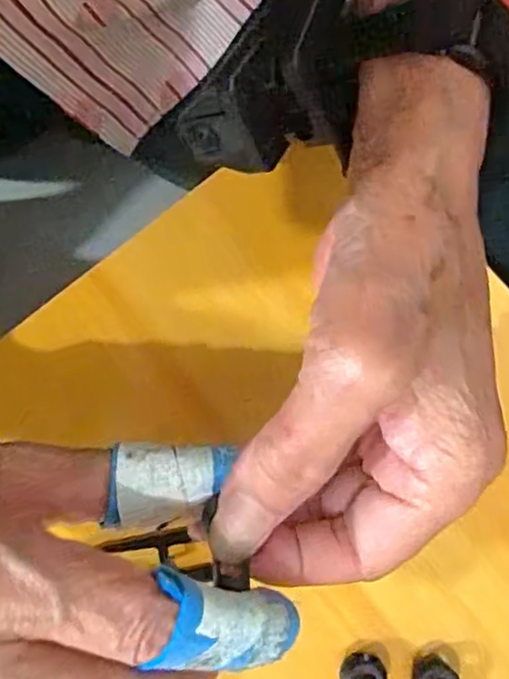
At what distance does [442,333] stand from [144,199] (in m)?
0.29

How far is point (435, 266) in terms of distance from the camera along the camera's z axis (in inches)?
5.96

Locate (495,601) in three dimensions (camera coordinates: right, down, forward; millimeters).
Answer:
(97, 106, 256)

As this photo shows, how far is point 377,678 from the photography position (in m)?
0.24

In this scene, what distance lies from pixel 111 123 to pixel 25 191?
9.5cm

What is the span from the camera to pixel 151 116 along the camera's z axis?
1.114 feet

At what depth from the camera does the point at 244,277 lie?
0.28 m

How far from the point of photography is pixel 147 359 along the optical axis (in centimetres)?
27.8

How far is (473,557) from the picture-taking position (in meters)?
0.26

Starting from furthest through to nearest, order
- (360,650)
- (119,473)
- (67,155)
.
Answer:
(67,155), (360,650), (119,473)

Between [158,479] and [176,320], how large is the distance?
0.12 meters

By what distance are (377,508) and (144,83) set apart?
251mm

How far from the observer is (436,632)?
0.25 meters

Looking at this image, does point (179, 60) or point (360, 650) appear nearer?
point (360, 650)

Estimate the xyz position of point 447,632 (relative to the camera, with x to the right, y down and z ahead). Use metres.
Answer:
(0.077, 0.117, 0.254)

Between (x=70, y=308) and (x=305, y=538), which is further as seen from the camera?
(x=70, y=308)

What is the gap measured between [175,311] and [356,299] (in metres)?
0.15

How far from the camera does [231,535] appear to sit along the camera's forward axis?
0.552ft

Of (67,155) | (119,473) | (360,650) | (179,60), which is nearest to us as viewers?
(119,473)

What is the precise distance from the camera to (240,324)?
11.08 inches

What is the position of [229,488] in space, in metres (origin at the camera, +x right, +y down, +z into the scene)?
(-0.007, 0.040, 0.169)

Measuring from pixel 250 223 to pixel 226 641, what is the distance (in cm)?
18.2

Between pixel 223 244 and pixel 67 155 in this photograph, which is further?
pixel 67 155
